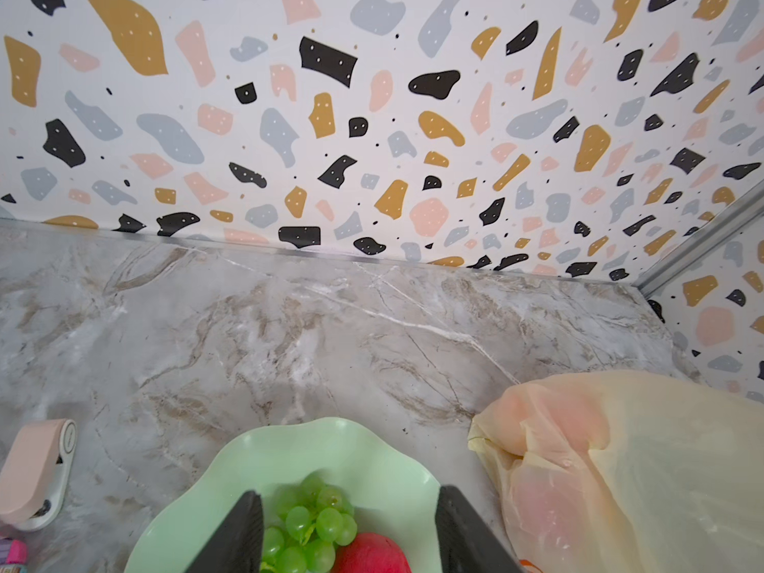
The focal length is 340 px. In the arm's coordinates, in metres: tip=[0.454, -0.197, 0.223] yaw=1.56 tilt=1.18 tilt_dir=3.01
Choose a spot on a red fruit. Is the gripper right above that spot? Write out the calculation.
Red fruit: pixel (370, 572)
Where the gripper would land: (279, 567)
Gap right in the image ≈ 0.058 m
Gap up in the image ≈ -0.001 m
Image right, in the arm's axes = (cos(yaw), sin(yaw)) = (cos(1.56), sin(1.56)) = (0.011, 1.000)
Image up, in the arm's axes = (-sin(yaw), cos(yaw)) = (-1.000, 0.011)
Move = gap right · image right + gap up · image up = 0.058 · (0.011, 1.000) + (-0.001) · (-1.000, 0.011) = (0.002, 0.058) m
Target = tip + move = (0.454, -0.197) + (0.002, 0.058) = (0.456, -0.139) m
Length of the move = √(0.002² + 0.058²) = 0.058 m
Lined up (within 0.02 m)? 0.058 ≥ 0.02, so no
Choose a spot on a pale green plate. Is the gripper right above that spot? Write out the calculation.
Pale green plate: pixel (271, 455)
Where the gripper would land: (279, 567)
Gap right in the image ≈ -0.014 m
Gap up in the image ≈ 0.062 m
Image right, in the arm's axes = (cos(yaw), sin(yaw)) = (cos(1.56), sin(1.56)) = (0.011, 1.000)
Image up, in the arm's axes = (-sin(yaw), cos(yaw)) = (-1.000, 0.011)
Move = gap right · image right + gap up · image up = -0.014 · (0.011, 1.000) + 0.062 · (-1.000, 0.011) = (-0.062, -0.013) m
Target = tip + move = (0.454, -0.197) + (-0.062, -0.013) = (0.392, -0.210) m
Length of the move = √((-0.062)² + (-0.013)²) = 0.063 m
Lined up (within 0.02 m)? 0.063 ≥ 0.02, so no
